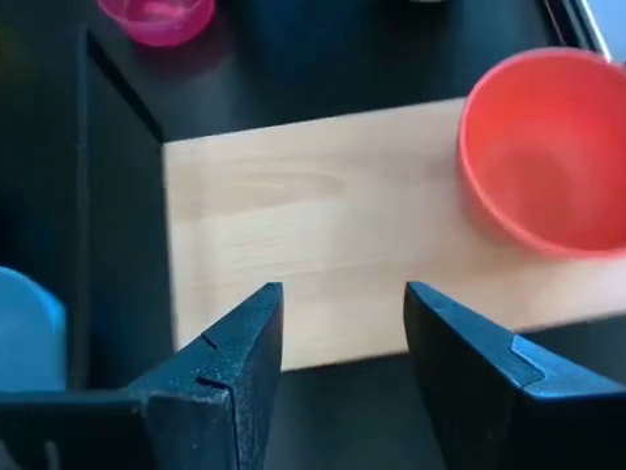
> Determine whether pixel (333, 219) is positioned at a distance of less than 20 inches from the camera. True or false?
true
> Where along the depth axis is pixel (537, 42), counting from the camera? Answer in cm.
approximately 44.3 centimeters
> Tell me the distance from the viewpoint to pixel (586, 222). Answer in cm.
approximately 32.2 centimeters
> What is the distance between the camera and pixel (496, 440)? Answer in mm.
approximately 67 millimeters
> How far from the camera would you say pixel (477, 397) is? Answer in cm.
approximately 7.1 centimeters
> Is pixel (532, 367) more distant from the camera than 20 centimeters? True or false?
false
